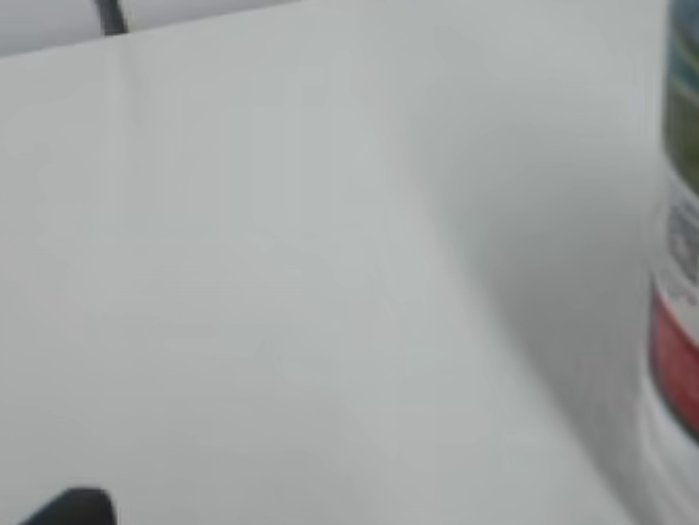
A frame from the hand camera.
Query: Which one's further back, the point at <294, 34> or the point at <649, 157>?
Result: the point at <294, 34>
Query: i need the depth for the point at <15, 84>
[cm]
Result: roughly 34.8 centimeters
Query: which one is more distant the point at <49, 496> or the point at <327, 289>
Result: the point at <327, 289>
